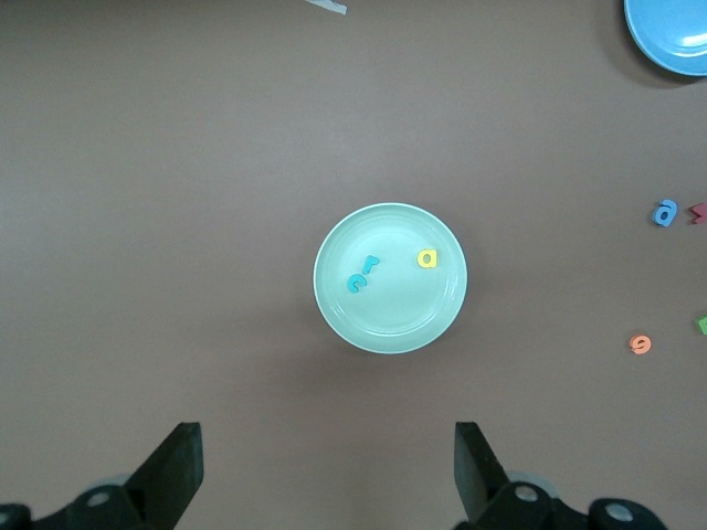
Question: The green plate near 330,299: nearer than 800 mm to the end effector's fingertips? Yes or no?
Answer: yes

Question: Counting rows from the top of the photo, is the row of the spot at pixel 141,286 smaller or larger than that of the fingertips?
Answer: smaller

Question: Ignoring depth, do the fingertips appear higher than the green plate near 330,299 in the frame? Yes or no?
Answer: no

